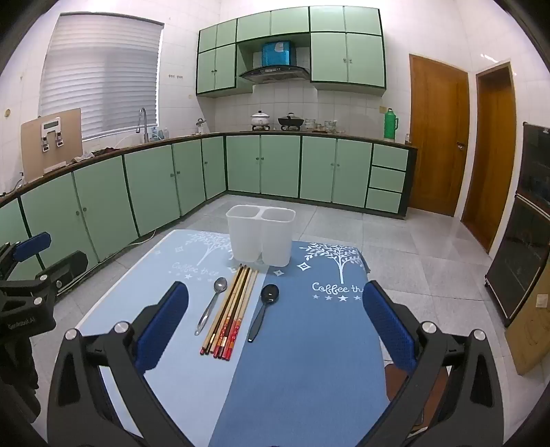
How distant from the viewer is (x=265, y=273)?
0.47 metres

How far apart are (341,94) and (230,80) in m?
1.37

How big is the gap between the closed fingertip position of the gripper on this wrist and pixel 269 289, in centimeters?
29.6

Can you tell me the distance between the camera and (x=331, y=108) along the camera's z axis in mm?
2254

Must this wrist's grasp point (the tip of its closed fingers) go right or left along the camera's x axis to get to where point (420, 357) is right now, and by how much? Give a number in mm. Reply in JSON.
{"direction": "right", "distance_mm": 51}

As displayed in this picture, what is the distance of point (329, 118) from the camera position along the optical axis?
231.6cm

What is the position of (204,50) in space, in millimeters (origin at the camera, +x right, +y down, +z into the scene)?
(-955, -2338, 1970)

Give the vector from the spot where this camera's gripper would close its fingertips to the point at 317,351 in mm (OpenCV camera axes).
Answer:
(65, 167, 160)

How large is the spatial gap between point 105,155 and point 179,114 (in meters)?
1.45

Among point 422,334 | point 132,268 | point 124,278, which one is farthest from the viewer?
point 132,268

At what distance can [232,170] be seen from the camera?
98.20 inches

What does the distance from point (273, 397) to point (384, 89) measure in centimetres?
239.7

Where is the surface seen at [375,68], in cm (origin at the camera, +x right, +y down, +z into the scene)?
(99.5, -157.1, 150.3)

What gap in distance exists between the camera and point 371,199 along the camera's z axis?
6.679 feet

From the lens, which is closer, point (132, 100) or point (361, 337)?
point (361, 337)

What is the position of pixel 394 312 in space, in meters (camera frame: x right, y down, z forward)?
(0.054, 0.040, 0.078)

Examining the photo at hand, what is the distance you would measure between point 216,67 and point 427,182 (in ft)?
10.10

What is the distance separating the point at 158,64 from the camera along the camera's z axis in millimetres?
1601

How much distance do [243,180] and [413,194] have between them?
7.170 feet

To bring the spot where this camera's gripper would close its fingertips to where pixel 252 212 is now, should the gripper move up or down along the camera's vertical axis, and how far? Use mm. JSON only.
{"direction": "up", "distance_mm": 67}

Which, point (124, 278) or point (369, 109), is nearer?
point (124, 278)

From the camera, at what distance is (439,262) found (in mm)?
1278

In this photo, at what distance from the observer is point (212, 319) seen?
347mm

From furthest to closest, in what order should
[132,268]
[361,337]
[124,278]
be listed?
[132,268]
[124,278]
[361,337]

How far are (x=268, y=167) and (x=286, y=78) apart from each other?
121.6 centimetres

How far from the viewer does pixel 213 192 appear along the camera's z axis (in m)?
2.34

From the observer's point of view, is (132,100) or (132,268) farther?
(132,100)
